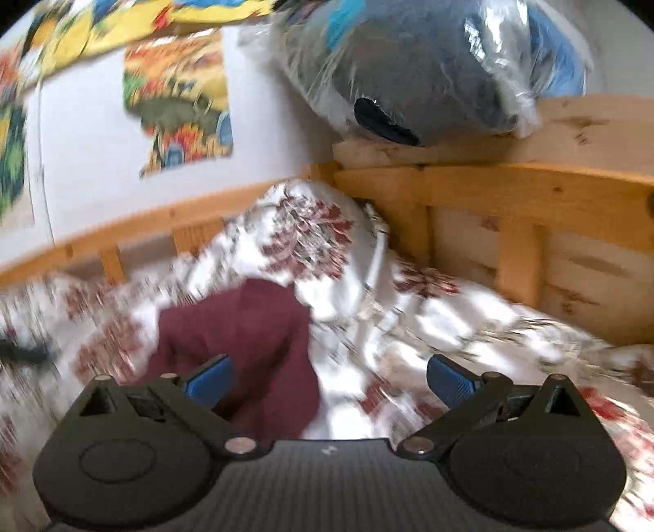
- Could you estimate how far the surface at x=308, y=194 is from the camera?
- 47.4 cm
- Depth reading at the surface at x=373, y=156?
- 47.6 cm
- Let me know the depth of the surface at x=88, y=263.
- 53.5 cm
- what is distance between the surface at x=308, y=194 and the surface at x=314, y=28
- 27.8 cm
- Given the surface at x=314, y=28 and the surface at x=81, y=180, return the one closer to the camera.
- the surface at x=314, y=28
- Estimate the distance from the camera to the surface at x=129, y=224.
- 54.1 cm
